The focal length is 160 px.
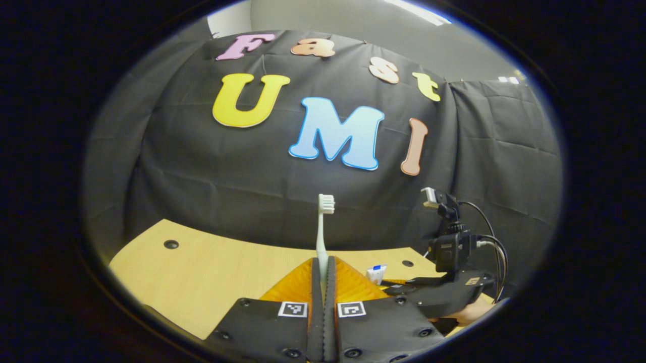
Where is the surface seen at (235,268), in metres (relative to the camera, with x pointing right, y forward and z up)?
(-0.252, 0.358, -0.275)

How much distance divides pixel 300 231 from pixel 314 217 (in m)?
0.10

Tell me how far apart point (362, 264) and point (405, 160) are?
1.947ft

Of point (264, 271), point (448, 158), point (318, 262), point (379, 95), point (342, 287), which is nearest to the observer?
point (342, 287)

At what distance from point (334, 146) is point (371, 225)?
45.6cm

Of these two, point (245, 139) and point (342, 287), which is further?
point (245, 139)

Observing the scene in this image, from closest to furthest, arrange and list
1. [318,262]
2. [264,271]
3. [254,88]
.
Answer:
1. [318,262]
2. [264,271]
3. [254,88]

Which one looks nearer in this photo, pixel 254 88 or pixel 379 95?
pixel 254 88

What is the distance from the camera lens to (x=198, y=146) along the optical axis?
1.813ft

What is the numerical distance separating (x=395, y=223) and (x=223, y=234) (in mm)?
853

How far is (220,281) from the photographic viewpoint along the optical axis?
0.927 ft

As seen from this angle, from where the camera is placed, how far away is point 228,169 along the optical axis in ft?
1.96

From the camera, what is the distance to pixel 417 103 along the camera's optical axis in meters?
0.74

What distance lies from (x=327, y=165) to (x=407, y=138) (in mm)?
463

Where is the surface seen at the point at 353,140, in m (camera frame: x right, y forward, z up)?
(0.138, 0.689, 0.225)

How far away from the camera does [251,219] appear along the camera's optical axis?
631 mm

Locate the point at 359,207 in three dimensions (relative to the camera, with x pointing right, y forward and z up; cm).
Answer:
(16.5, 71.5, -11.8)

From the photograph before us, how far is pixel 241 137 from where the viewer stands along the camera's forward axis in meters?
0.60

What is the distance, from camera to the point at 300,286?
3.44 inches

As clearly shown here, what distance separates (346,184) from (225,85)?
83.4cm

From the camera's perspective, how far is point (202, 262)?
1.041 feet

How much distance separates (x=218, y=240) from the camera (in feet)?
1.54

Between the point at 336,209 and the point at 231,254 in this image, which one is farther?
the point at 336,209
